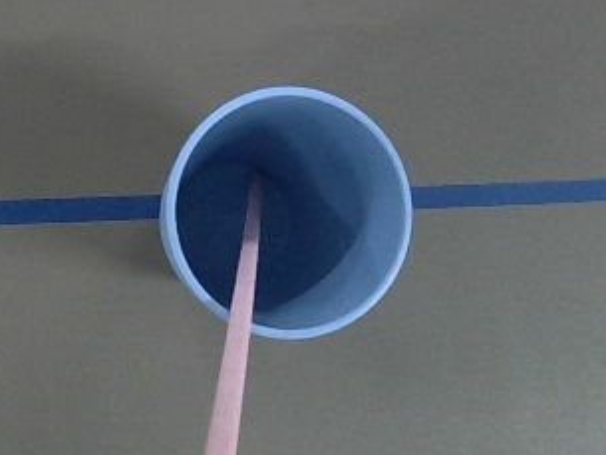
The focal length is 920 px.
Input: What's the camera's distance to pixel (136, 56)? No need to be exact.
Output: 15in
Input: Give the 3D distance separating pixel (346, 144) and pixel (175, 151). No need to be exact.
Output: 4in
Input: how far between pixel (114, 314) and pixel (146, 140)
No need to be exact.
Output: 3in
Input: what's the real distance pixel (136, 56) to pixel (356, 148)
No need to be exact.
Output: 5in
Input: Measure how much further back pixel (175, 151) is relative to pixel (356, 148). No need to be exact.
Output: 3in
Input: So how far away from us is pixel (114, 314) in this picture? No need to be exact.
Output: 15in
